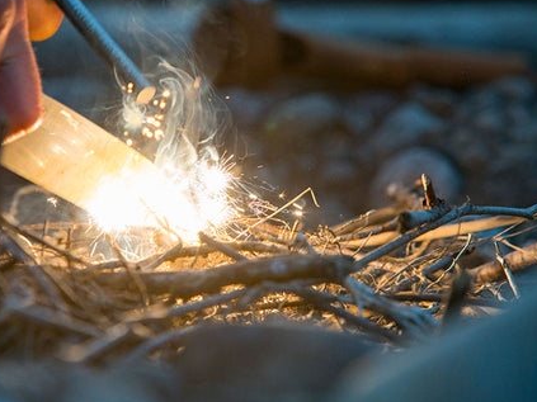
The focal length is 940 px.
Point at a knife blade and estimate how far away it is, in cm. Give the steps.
Position in the image: (75, 157)
Endpoints: (5, 145), (160, 178)
Apparent span = sqrt((160 - 5)^2 + (178 - 145)^2) = 158 px
Real span: about 6.7 cm
Depth = focal length * real span / apparent span = 940 * 6.7 / 158 = 39.9 cm
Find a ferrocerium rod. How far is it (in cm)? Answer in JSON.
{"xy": [84, 17], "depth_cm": 39.5}
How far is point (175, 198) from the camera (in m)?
0.40
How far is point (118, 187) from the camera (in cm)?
39.5
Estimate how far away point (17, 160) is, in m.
0.40
